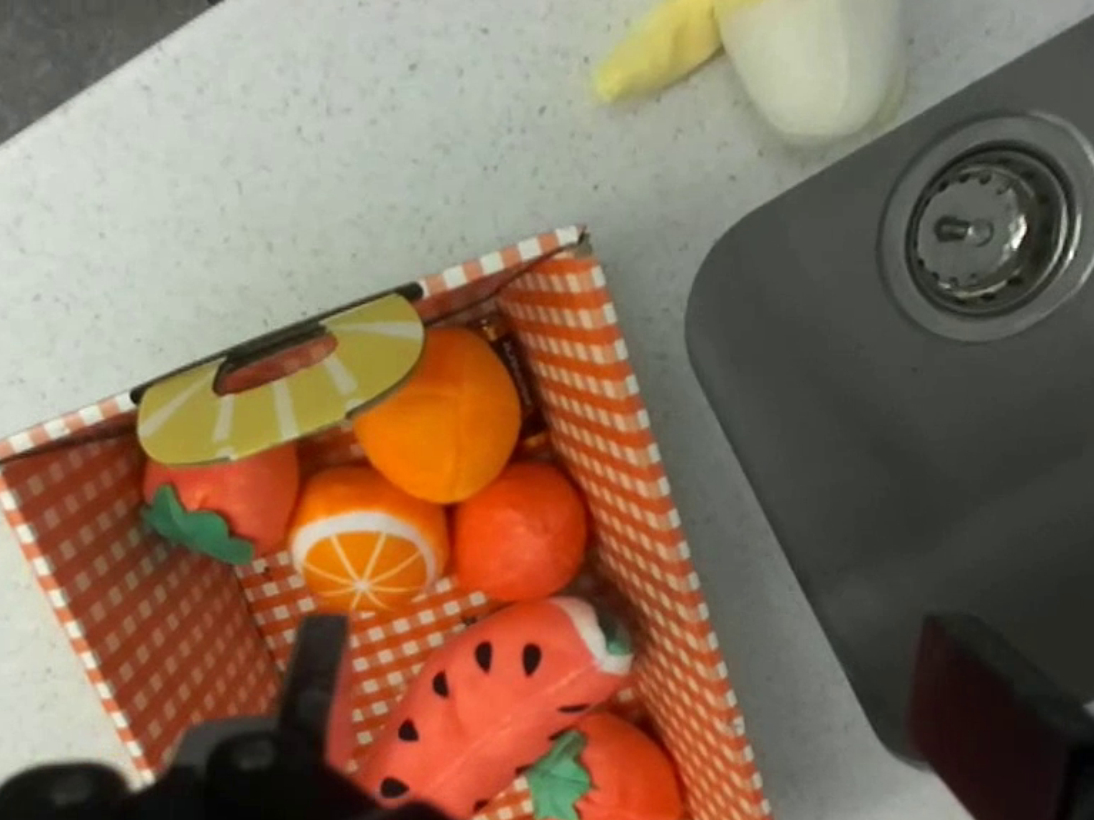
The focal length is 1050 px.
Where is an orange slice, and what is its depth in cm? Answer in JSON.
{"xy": [367, 539], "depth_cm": 34.9}
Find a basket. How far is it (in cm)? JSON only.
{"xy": [176, 622], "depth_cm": 35.3}
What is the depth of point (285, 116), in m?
0.359
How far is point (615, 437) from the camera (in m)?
0.308
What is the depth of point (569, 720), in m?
0.375
